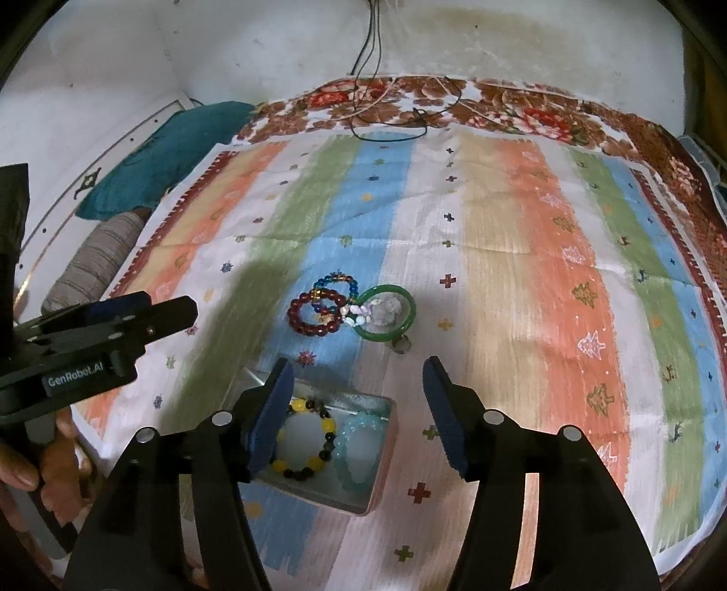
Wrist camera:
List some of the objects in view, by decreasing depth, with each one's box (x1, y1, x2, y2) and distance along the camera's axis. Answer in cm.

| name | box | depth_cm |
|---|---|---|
| teal pillow | [76, 101, 254, 221] | 56.9 |
| blue bead bracelet | [310, 270, 359, 315] | 35.7 |
| dark red bead bracelet | [287, 289, 347, 336] | 33.4 |
| green bangle | [354, 284, 416, 342] | 32.9 |
| light blue bead bracelet | [332, 412, 386, 492] | 24.0 |
| black and yellow bracelet | [270, 398, 336, 482] | 22.4 |

